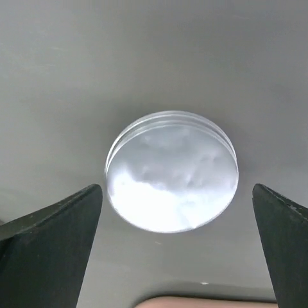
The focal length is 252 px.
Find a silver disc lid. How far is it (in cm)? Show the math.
Position in the image: (172, 180)
Opposite edges: (105, 172), (238, 172)
Span in the image = 238 - 105 = 133 px
Actual span: about 7.5 cm
Distance = focal length * actual span / span in the image = 252 * 7.5 / 133 = 14.2 cm
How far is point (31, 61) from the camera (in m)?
0.123
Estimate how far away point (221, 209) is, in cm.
15.2
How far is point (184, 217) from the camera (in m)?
0.150
